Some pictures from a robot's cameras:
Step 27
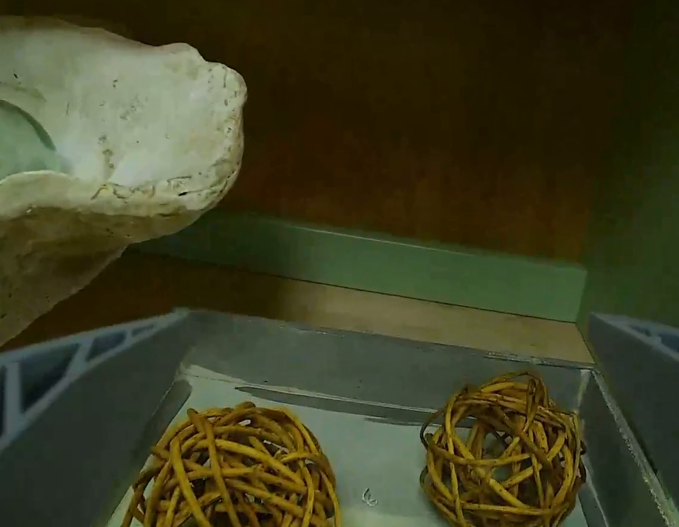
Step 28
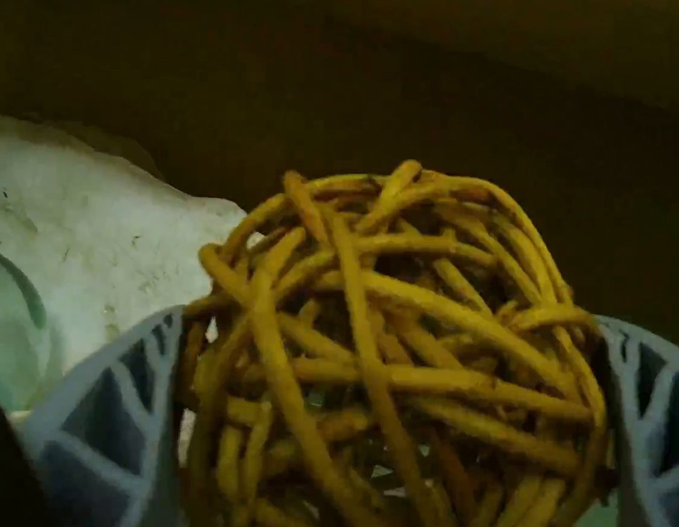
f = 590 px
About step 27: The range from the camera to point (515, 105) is 0.486 metres.
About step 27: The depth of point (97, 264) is 0.407 metres.
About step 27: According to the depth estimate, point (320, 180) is 0.539 metres from the camera.
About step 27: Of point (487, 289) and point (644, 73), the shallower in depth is point (644, 73).
